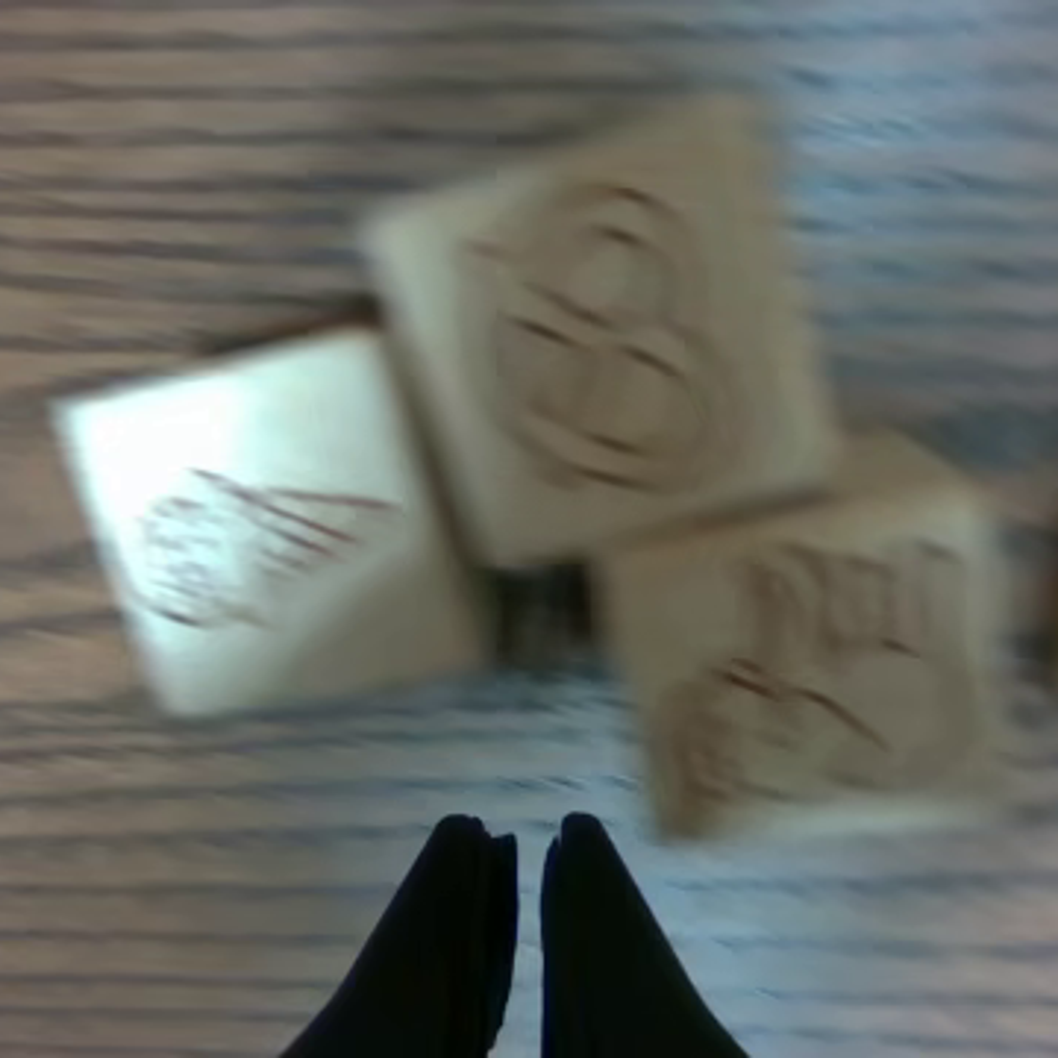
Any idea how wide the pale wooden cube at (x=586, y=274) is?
about 3.0 cm
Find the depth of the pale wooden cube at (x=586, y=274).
about 7.2 cm
